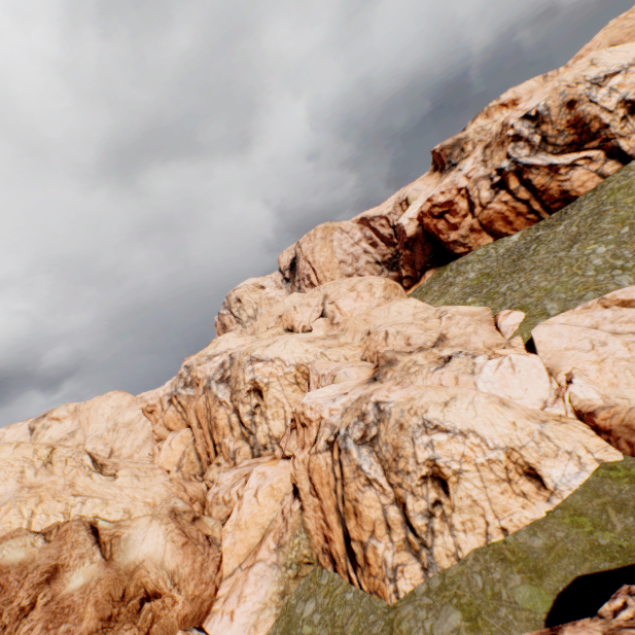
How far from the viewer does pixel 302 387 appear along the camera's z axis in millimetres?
38686

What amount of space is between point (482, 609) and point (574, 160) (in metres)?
48.0

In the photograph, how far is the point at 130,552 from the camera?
64.4ft

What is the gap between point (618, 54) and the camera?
4033 centimetres

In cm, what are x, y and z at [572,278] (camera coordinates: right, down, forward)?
(2228, -340, 2909)

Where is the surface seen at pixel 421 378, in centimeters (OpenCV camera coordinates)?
(751, 442, 2396)

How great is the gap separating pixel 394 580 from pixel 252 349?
2997 cm

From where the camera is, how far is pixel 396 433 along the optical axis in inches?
727

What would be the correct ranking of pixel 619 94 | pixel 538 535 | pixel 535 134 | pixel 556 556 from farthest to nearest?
pixel 535 134, pixel 619 94, pixel 538 535, pixel 556 556

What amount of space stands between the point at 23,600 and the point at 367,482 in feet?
56.5

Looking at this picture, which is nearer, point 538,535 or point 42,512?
point 538,535

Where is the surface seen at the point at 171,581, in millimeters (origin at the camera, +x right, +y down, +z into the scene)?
(-8787, 15876, 19559)

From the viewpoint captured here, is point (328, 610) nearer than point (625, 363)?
Yes

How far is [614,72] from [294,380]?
5159cm

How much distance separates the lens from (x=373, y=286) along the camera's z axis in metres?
53.4

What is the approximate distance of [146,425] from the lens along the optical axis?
59054mm

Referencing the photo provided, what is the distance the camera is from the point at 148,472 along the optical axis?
1178 inches

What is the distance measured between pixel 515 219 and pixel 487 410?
38042mm

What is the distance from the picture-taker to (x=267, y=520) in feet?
81.1

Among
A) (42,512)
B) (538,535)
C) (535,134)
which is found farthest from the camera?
(535,134)

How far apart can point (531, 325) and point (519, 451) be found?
14.2 metres

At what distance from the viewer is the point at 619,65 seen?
127 ft

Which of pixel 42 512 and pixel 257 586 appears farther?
pixel 42 512
